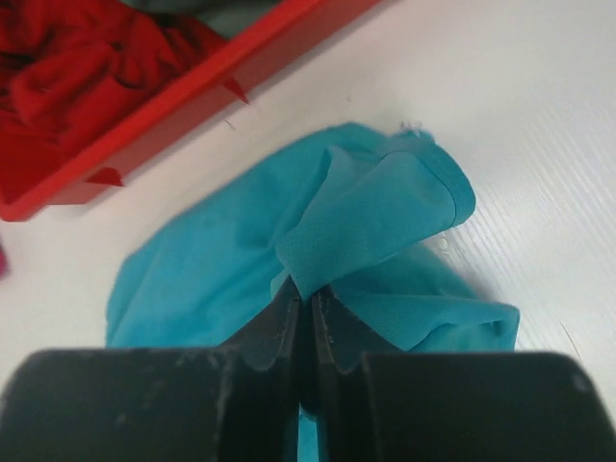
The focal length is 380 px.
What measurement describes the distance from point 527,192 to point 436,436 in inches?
11.23

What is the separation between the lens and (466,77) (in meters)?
0.282

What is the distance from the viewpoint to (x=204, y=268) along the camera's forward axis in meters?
0.290

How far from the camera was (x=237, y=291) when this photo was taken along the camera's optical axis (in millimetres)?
286

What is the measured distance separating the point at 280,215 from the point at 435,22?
7.44 inches

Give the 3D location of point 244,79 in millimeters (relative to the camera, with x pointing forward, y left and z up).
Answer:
(296, 49, 118)

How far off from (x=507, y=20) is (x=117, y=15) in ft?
0.959

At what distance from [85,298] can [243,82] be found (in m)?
0.280

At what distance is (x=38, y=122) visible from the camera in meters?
0.287

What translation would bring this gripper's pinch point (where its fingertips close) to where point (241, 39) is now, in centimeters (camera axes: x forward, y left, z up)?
(9.5, 4.2, 14.1)

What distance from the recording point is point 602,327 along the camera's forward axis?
0.844 feet

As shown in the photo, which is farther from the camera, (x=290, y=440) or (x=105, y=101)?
(x=105, y=101)

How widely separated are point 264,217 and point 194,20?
160 millimetres

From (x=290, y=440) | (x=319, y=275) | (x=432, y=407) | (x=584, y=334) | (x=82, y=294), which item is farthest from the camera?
(x=82, y=294)

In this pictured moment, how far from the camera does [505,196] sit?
274 mm

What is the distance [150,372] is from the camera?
33mm

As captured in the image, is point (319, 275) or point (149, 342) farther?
point (149, 342)

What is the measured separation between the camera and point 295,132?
32.0 centimetres

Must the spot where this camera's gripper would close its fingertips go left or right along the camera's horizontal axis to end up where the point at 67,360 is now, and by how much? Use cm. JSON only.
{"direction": "left", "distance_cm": 2.1}

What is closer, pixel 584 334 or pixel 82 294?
pixel 584 334

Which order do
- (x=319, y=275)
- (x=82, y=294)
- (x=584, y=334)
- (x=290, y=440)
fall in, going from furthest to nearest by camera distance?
(x=82, y=294)
(x=584, y=334)
(x=319, y=275)
(x=290, y=440)

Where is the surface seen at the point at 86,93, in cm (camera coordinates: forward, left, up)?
(28.3, 16.7, 10.3)

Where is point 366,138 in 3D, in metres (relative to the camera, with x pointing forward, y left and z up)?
(0.285, -0.044, 0.070)

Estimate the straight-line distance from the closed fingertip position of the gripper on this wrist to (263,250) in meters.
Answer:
0.133

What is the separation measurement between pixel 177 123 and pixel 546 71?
28.0cm

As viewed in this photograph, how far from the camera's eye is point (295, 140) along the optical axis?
320 mm

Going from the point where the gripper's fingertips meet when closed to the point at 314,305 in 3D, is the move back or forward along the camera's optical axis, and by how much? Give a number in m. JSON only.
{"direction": "back", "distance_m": 0.042}
